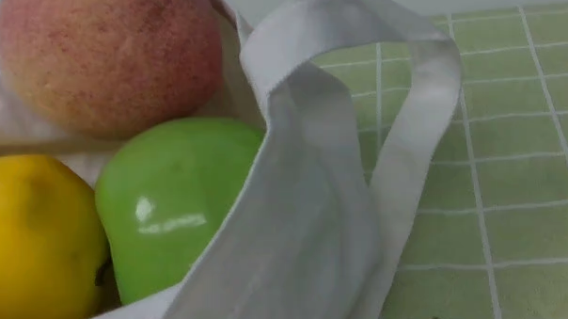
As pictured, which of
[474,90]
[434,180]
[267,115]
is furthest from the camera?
[474,90]

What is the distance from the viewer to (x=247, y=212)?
0.260m

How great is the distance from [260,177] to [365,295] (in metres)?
0.094

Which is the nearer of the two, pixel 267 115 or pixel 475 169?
pixel 267 115

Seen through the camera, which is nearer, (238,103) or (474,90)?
(238,103)

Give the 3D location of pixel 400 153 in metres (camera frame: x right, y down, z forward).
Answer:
(0.049, -0.002, 0.360)

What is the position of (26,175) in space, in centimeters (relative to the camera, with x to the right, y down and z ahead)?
(-8.9, 0.6, 31.6)

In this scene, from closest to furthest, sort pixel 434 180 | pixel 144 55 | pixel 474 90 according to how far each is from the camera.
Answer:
pixel 144 55
pixel 434 180
pixel 474 90

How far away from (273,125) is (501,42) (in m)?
0.300

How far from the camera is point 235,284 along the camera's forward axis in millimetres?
260

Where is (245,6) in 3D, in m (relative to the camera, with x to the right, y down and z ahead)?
(-0.026, -0.105, 0.596)

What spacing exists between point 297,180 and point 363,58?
0.277 metres

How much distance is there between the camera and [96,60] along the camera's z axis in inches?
12.10

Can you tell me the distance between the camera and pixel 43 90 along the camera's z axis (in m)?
0.317

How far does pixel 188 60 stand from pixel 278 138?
58mm

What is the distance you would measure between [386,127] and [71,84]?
0.207m

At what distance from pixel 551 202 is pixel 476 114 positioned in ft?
0.299

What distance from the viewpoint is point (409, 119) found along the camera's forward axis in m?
0.362

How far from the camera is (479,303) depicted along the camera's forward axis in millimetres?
347

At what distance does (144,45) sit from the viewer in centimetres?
30.9

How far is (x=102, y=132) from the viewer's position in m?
0.326

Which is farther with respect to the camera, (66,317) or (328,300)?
(66,317)

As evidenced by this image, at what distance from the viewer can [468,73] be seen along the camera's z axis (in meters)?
0.509
